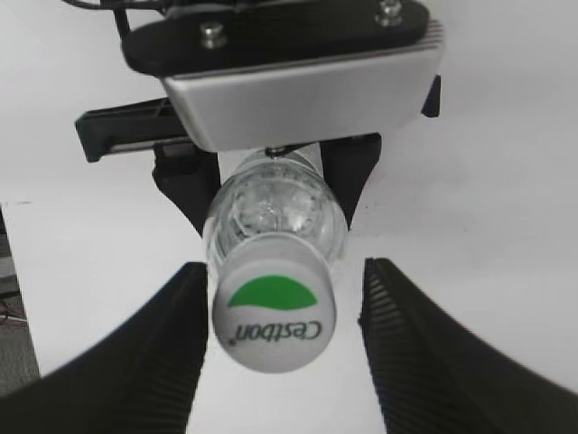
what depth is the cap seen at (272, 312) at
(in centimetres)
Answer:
10.8 centimetres
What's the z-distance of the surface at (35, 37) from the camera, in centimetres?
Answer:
25.9 centimetres
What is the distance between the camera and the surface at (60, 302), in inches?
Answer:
11.5 inches
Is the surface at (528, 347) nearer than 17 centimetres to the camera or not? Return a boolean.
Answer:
false
